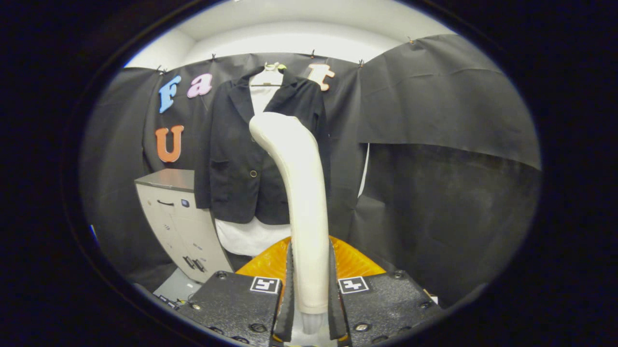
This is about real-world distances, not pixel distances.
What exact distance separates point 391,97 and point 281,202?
79.7 centimetres

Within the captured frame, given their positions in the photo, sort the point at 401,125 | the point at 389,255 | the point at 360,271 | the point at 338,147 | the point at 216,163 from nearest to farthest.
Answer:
the point at 360,271, the point at 216,163, the point at 401,125, the point at 389,255, the point at 338,147

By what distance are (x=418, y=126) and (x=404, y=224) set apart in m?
0.578

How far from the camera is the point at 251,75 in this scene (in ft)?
1.458

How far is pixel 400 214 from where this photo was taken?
742mm

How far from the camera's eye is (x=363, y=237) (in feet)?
3.398

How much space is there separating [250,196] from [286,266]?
0.453m

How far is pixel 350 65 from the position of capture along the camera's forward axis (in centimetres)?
91.4

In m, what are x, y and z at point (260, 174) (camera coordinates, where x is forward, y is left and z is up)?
(0.487, 0.170, 0.006)

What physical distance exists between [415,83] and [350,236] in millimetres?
1295

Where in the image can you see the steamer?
(302, 202)

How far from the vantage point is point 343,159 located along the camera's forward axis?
1.078m

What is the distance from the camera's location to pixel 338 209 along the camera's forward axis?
1.152 m

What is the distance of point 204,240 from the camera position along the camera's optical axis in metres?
0.540

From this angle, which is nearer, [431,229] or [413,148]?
[431,229]

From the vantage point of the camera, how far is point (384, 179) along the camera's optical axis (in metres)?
0.901

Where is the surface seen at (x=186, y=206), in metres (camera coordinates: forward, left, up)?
(0.480, 0.541, -0.150)

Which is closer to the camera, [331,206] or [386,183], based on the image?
[386,183]
